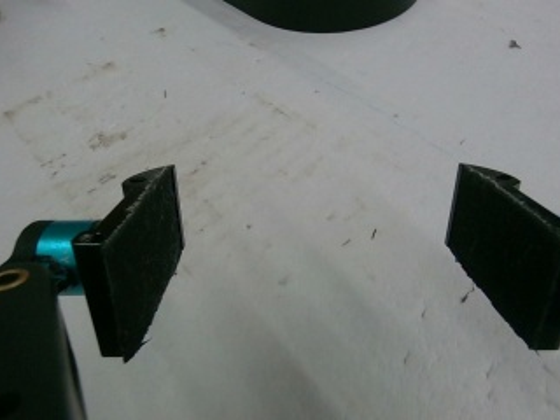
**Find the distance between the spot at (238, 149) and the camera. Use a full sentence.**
The spot at (238, 149) appears at a camera distance of 20.3 cm.

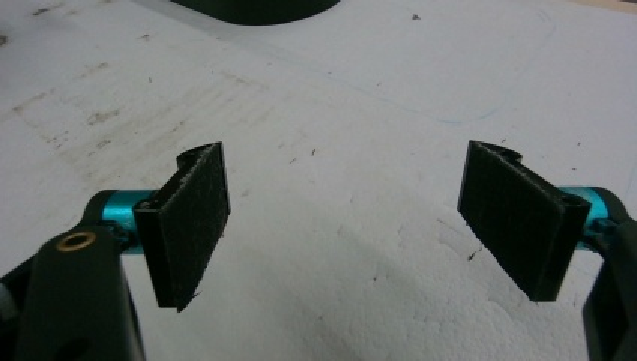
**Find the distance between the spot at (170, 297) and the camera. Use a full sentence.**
The spot at (170, 297) appears at a camera distance of 7.2 cm.

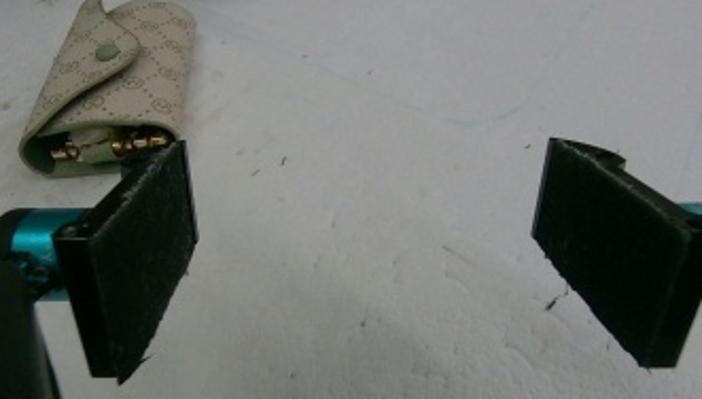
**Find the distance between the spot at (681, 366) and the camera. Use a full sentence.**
The spot at (681, 366) appears at a camera distance of 14.4 cm.

